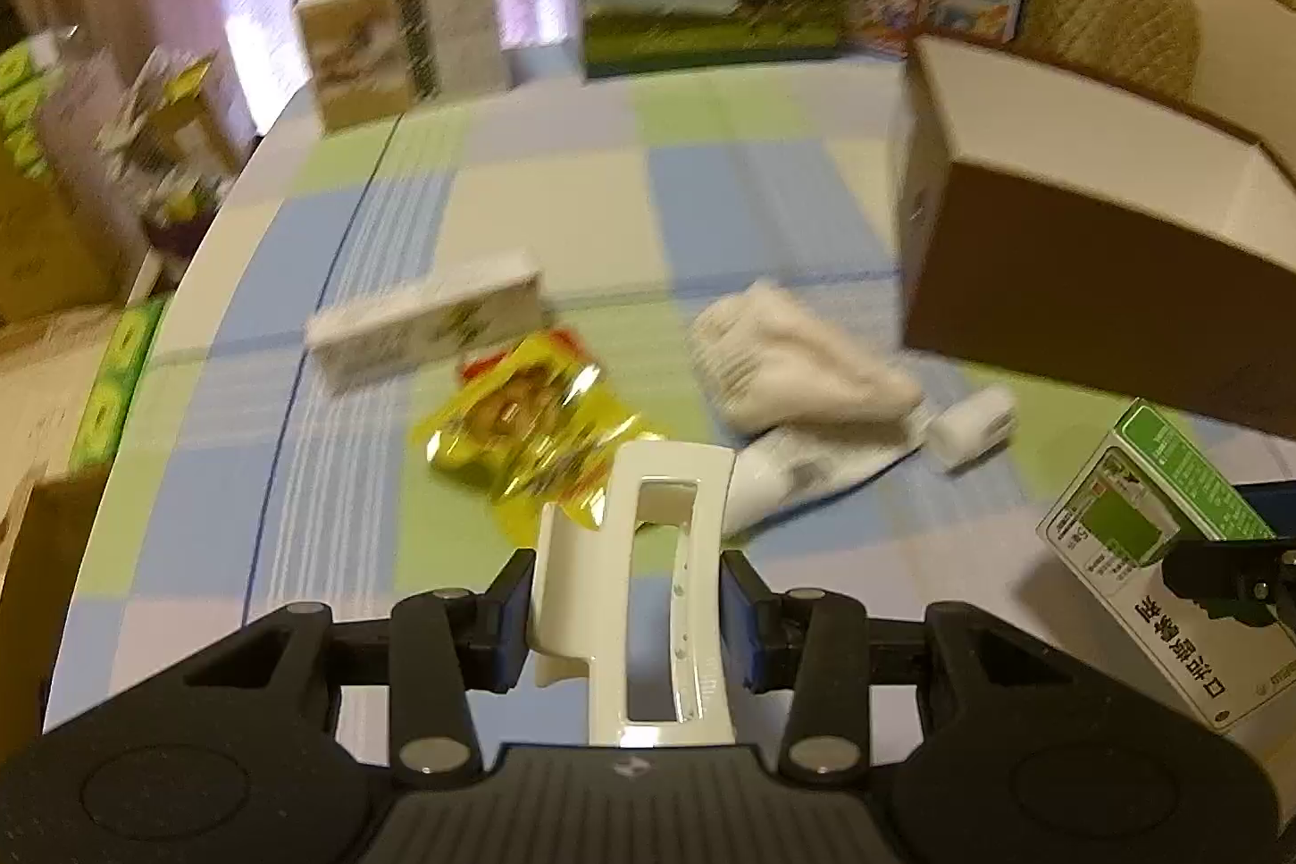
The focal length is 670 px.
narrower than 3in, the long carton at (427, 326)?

yes

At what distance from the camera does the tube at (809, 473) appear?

That's 27cm.

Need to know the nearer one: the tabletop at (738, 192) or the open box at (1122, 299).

I'd say the open box.

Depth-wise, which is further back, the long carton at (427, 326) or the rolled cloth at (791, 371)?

The long carton is deeper.

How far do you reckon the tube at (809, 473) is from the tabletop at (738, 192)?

About 25cm.

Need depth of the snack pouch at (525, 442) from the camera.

Close to 28cm.

